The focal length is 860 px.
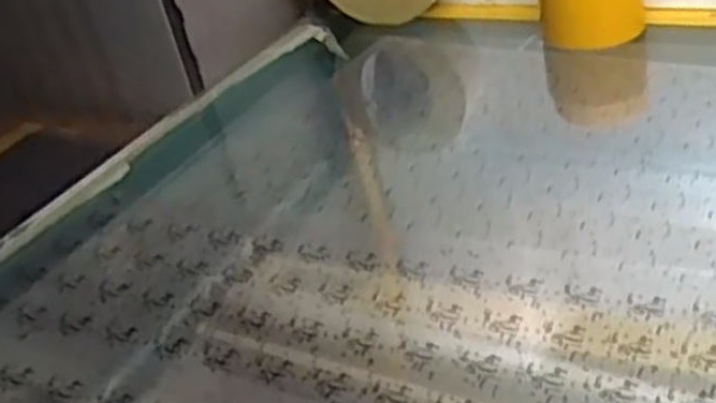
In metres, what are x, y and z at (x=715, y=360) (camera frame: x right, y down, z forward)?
(0.163, 0.074, 0.375)

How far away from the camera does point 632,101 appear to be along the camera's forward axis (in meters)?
0.60

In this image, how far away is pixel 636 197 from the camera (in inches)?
19.58

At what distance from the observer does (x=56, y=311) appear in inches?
20.66

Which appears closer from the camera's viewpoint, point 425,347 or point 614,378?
point 614,378

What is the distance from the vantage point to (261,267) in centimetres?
52.0

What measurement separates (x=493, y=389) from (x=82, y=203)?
13.96 inches

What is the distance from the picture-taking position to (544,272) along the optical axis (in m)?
0.46

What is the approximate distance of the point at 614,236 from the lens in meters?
0.47

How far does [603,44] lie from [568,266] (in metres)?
0.31

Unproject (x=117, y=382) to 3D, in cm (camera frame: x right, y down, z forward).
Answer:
(-11.8, 9.0, 45.8)

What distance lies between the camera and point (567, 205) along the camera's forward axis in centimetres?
50.5

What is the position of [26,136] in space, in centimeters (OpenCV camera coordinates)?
(-43.8, -8.9, 124.0)

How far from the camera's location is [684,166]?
512 millimetres

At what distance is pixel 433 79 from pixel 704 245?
1.191 ft

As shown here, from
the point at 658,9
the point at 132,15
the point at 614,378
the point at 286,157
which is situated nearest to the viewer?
the point at 614,378

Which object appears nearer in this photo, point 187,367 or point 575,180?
point 187,367

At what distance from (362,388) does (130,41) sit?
3.191ft

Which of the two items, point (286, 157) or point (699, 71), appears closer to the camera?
point (699, 71)

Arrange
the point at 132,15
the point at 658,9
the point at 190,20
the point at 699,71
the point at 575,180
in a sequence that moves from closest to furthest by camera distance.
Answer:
the point at 575,180 < the point at 699,71 < the point at 658,9 < the point at 190,20 < the point at 132,15

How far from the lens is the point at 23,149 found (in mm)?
1243

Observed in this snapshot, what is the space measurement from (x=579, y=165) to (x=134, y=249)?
284mm

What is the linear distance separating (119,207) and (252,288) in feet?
0.54
